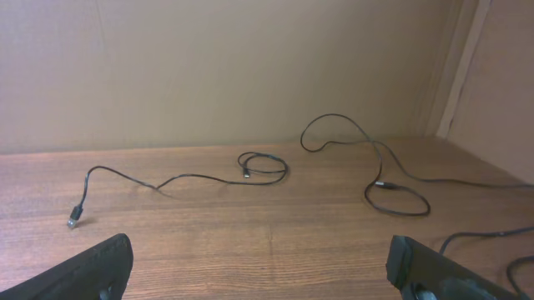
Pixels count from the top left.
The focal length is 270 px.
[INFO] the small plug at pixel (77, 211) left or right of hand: Left.
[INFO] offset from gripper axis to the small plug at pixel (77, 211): Left by 268 millimetres, then down by 167 millimetres.
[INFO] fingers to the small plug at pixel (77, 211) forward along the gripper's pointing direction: 236 millimetres.
